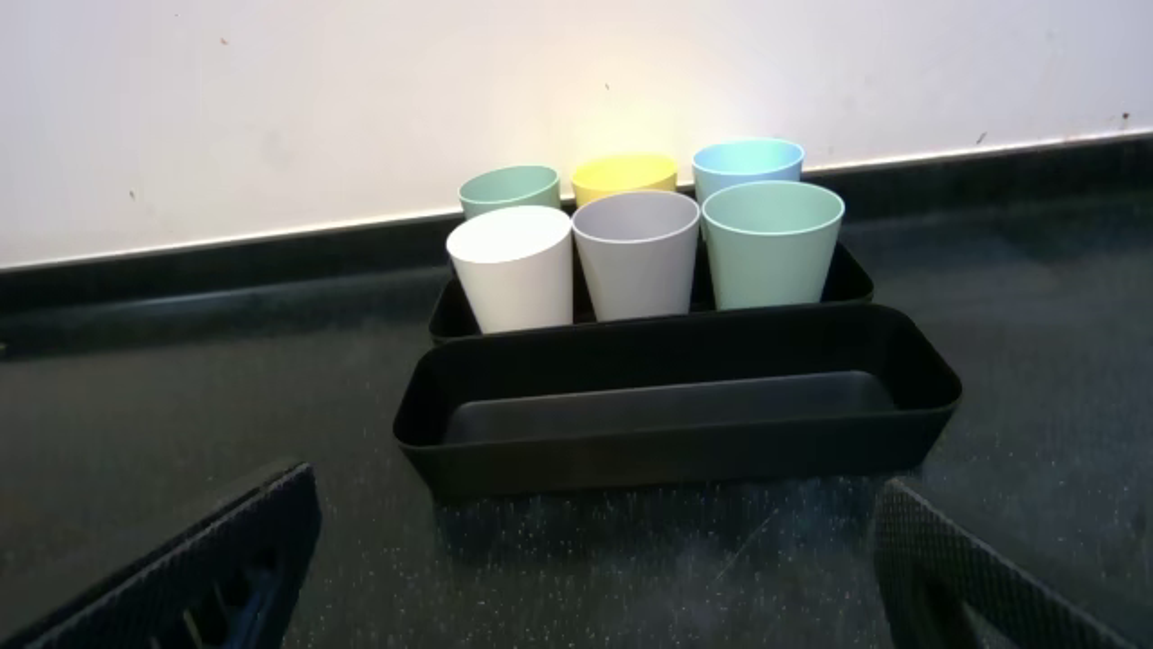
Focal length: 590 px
The green cup seen at (770, 217) less wide than 3 cm? No.
Let me know the length of the black tray seen at (789, 390). No need to be exact. In real life, the black tray seen at (789, 390) is about 26 cm long.
Report the depth value at the black tray seen at (789, 390). No need to be exact. The black tray seen at (789, 390) is at a depth of 33 cm.
Is the yellow plastic cup seen at (626, 172) or the green cup seen at (770, 217) the nearer one? Of the yellow plastic cup seen at (626, 172) and the green cup seen at (770, 217), the one in front from the camera's view is the green cup.
